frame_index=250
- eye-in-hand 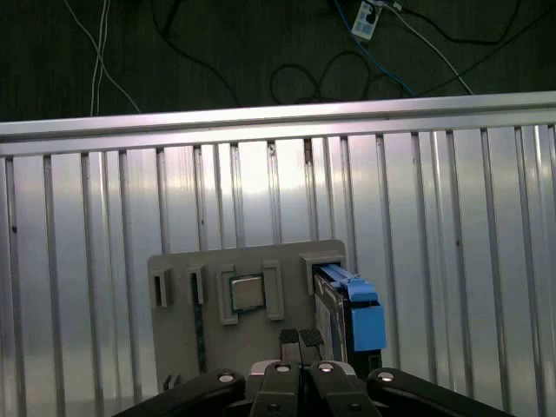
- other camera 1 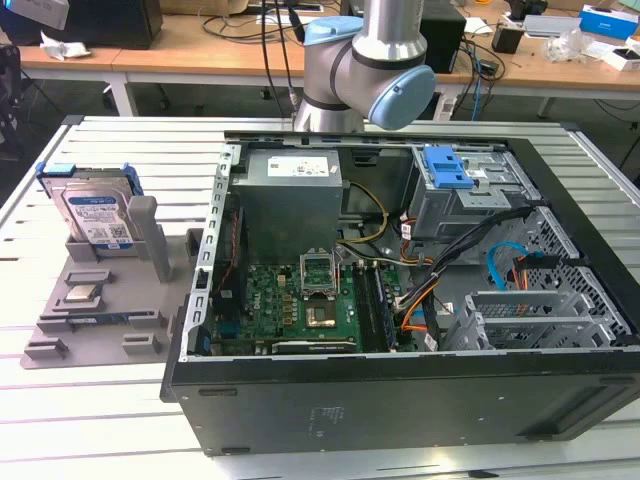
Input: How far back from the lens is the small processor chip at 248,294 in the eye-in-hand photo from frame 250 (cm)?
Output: Roughly 35.2 centimeters
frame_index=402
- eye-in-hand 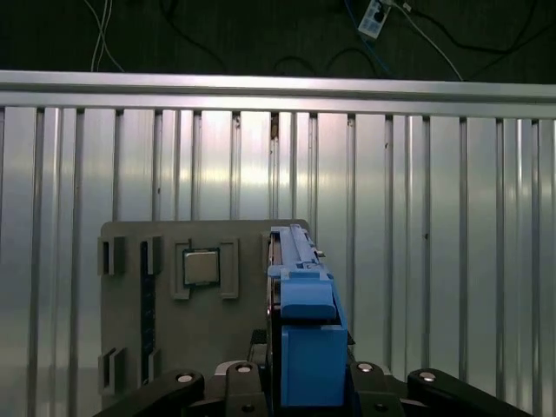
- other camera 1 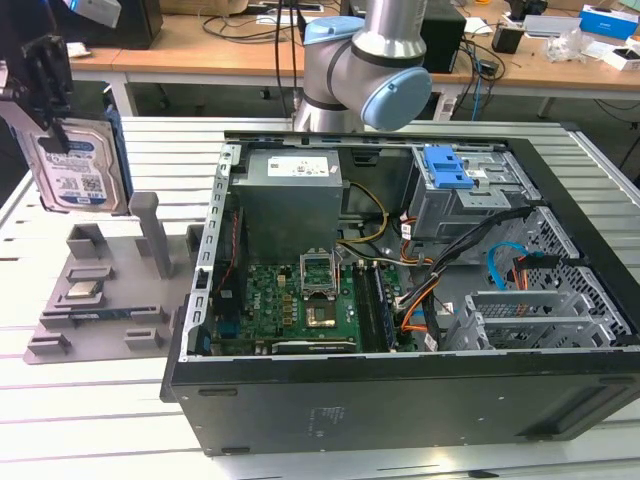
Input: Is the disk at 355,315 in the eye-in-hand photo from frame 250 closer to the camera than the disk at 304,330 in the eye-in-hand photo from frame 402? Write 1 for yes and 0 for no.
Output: 0
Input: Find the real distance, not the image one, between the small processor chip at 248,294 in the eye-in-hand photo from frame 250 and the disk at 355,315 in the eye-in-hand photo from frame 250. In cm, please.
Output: Roughly 16.1 centimeters
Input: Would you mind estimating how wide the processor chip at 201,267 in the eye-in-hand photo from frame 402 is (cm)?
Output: Roughly 3.2 centimeters
